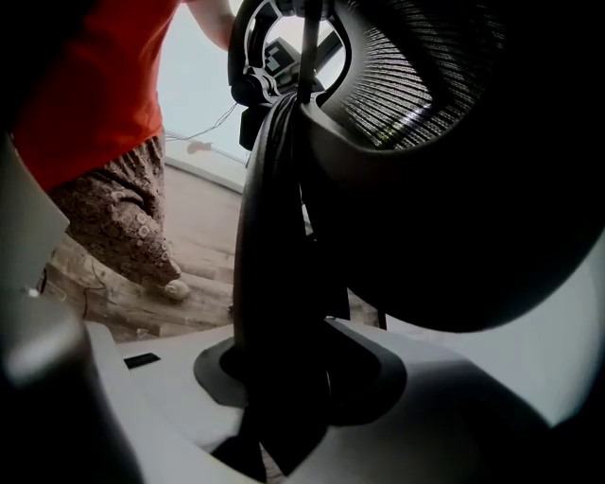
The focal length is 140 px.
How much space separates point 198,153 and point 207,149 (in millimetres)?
117

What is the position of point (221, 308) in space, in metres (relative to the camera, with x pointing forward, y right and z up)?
(0.801, -0.526, -0.429)

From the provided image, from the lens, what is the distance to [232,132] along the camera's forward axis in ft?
3.48

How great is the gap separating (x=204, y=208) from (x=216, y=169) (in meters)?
0.44

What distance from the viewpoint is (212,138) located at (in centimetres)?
109.5

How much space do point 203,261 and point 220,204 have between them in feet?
1.75

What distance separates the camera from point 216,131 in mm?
1051

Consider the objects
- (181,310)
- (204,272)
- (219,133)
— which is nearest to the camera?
(181,310)

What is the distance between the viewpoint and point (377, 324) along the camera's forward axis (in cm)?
153.4

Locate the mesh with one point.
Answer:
[416, 86]

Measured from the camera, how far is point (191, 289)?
2.409ft

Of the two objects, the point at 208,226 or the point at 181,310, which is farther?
the point at 208,226

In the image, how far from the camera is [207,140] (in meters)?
1.10

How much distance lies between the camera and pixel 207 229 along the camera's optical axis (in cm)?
97.2

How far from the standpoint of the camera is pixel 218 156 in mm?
1208

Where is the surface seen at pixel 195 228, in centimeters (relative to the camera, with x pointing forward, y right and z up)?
(91.2, -80.2, 10.4)

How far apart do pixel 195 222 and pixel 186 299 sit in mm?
559

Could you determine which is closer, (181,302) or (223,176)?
(181,302)
